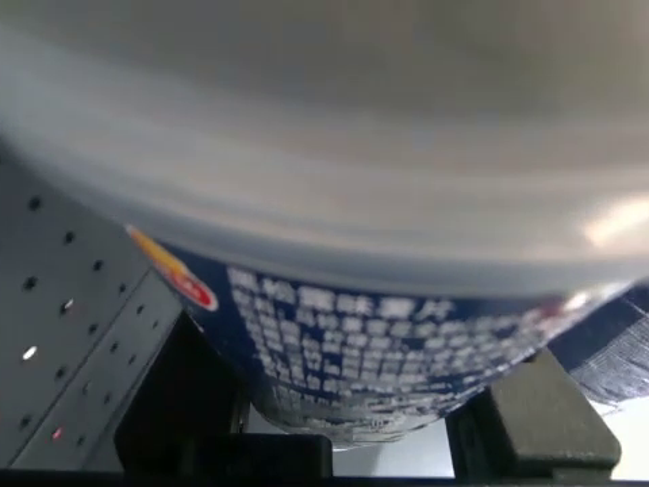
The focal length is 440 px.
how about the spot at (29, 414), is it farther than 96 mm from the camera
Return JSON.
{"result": true}
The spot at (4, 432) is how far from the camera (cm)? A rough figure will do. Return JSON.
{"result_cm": 19}
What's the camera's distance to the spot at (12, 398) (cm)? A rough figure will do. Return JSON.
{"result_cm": 19}
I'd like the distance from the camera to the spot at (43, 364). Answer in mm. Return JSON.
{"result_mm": 207}
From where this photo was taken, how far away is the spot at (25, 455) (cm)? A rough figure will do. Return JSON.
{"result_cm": 20}
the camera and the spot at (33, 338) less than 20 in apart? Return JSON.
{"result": true}
